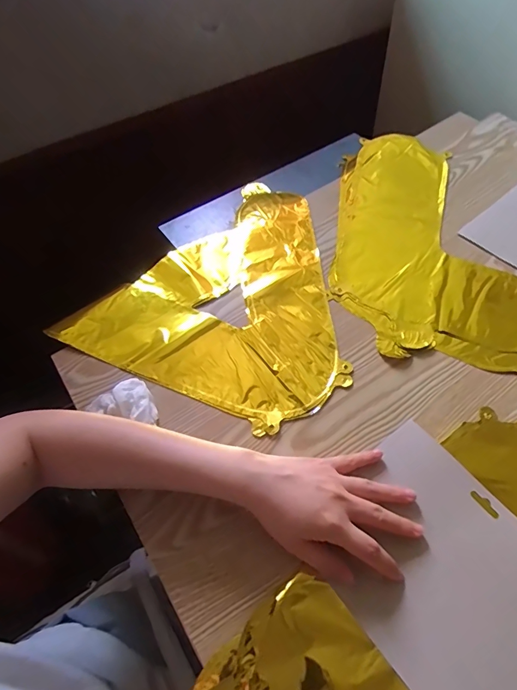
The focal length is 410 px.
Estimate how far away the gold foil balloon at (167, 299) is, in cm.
53.2
